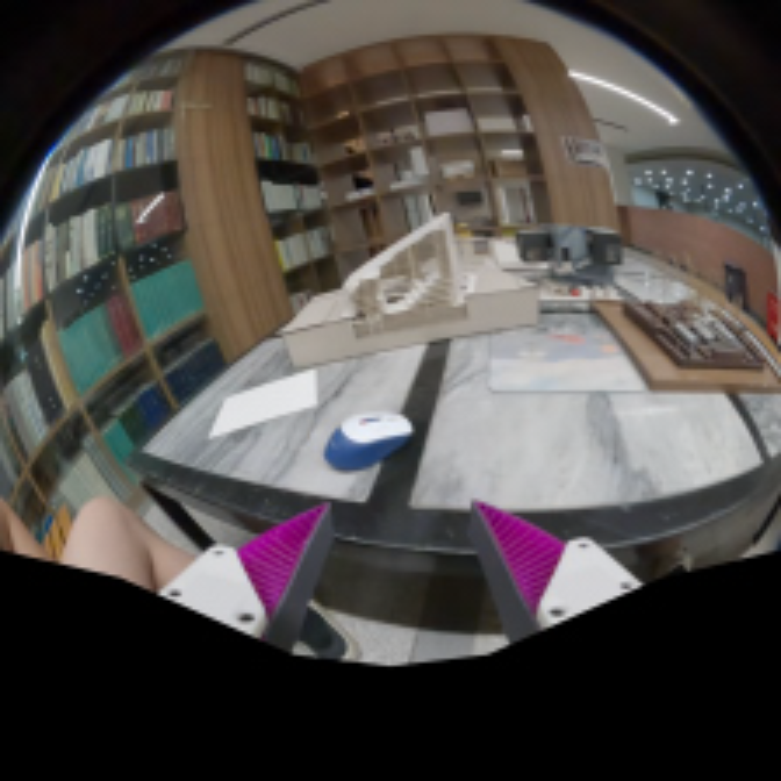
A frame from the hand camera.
the blue-and-white mouse camera depth:
34.9 centimetres
the blue-and-white mouse measured width:
6.3 centimetres
the blue-and-white mouse overall length:
10.8 centimetres
